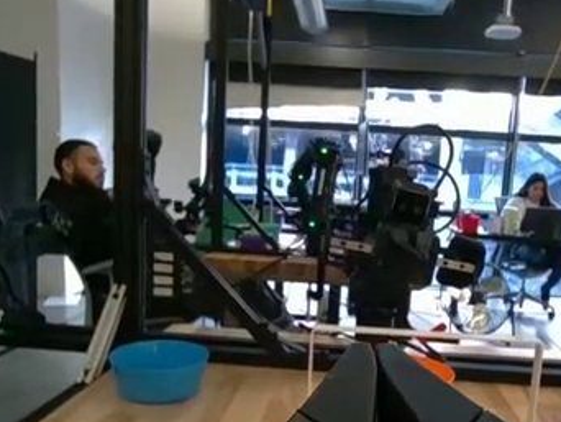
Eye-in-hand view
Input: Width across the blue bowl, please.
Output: About 10.2 centimeters
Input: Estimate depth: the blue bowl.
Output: About 61.4 centimeters
